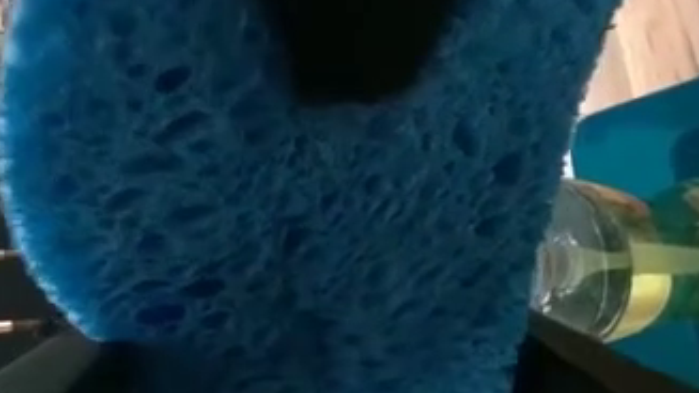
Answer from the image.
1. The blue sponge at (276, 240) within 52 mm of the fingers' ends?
yes
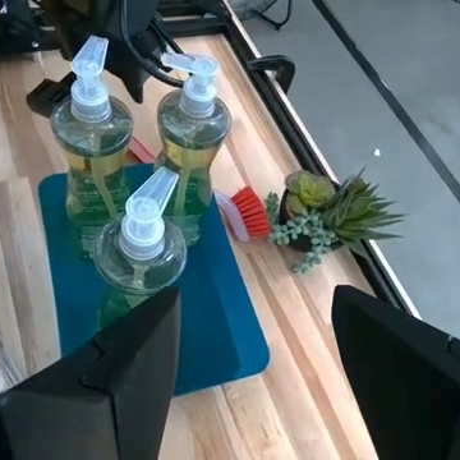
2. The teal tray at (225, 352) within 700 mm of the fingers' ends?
yes
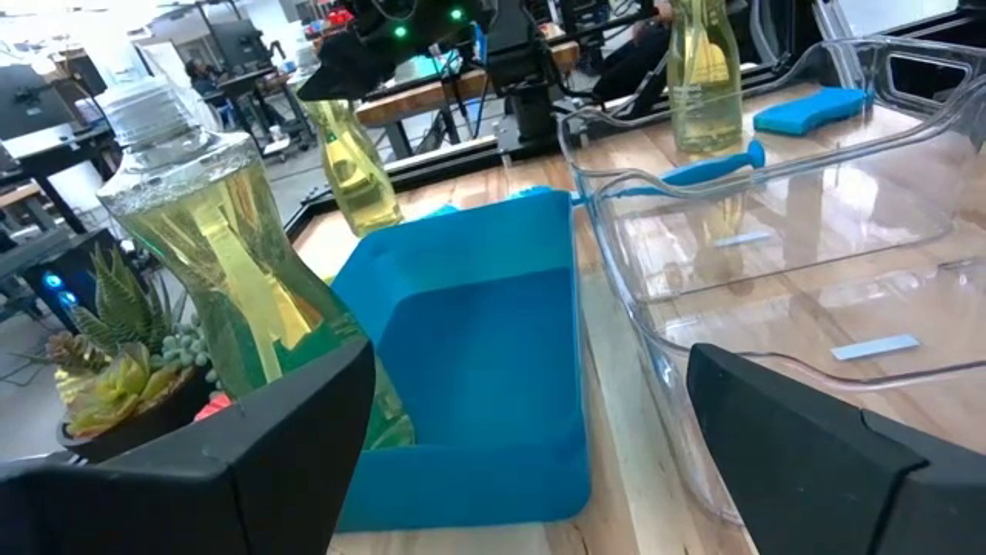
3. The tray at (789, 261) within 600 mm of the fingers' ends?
yes
